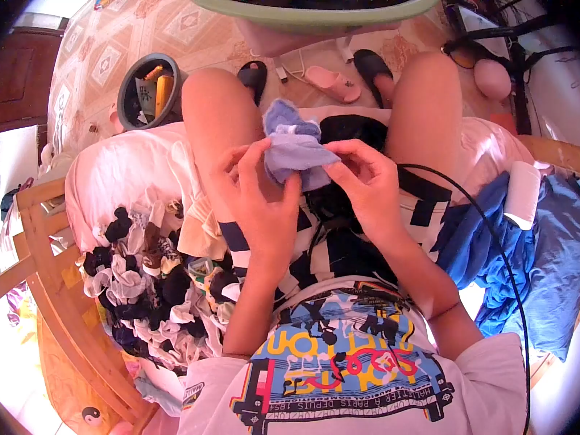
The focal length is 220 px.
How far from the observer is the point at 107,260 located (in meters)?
0.53

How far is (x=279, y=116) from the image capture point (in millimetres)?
246

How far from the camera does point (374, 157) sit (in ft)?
0.73

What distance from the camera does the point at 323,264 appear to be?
354 mm

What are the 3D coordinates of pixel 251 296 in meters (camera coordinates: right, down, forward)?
(-0.056, 0.112, 0.301)

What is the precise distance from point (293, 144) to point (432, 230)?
28.0cm

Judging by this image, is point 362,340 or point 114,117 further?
point 114,117

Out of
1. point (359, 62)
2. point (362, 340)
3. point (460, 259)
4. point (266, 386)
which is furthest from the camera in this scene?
point (359, 62)

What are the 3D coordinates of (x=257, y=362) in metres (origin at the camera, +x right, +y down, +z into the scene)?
(-0.040, 0.179, 0.232)

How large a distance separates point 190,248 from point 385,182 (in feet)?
1.43

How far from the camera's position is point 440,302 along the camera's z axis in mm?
281

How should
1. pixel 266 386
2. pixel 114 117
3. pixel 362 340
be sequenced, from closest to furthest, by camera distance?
1. pixel 266 386
2. pixel 362 340
3. pixel 114 117

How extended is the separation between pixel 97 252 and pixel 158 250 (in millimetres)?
350

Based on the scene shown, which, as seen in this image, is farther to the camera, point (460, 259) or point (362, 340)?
point (460, 259)

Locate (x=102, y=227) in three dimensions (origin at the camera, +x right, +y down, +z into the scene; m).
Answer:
(-0.614, 0.025, 0.538)

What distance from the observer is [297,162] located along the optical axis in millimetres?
229

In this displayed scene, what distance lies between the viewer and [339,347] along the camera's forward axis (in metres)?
0.25

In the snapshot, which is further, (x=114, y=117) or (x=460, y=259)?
(x=114, y=117)

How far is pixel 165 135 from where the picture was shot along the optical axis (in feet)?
1.60

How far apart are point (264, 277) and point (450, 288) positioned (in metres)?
0.30

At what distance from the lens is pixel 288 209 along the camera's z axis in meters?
0.25

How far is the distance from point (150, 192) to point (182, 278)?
23.7 cm

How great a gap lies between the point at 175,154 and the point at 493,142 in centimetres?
82.4
